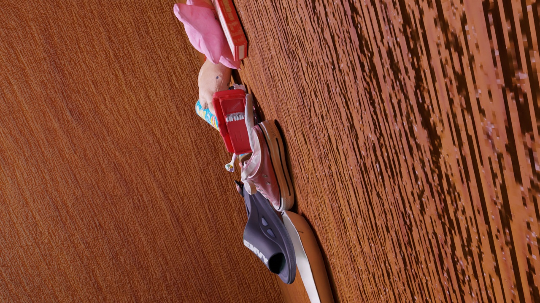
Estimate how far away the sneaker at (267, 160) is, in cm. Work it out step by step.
Edges: (260, 122), (280, 211)
True span parallel to the image plane: about 17.5 cm
Span in the image = sqrt((280 - 260)^2 + (211 - 122)^2) = 91 px
Focal length: about 390 px
Distance from the camera = focal length * true span / span in the image = 390 * 17.5 / 91 = 75.0 cm
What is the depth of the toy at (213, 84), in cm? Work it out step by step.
Edges: (224, 65), (202, 108)
True span parallel to the image plane: about 12.1 cm
Span in the image = sqrt((224 - 202)^2 + (108 - 65)^2) = 48 px
Distance from the camera = focal length * true span / span in the image = 390 * 12.1 / 48 = 98.3 cm
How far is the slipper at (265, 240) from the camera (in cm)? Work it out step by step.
Edges: (241, 194), (295, 275)
True span parallel to the image plane: about 20.8 cm
Span in the image = sqrt((295 - 241)^2 + (275 - 194)^2) = 97 px
Distance from the camera = focal length * true span / span in the image = 390 * 20.8 / 97 = 83.6 cm
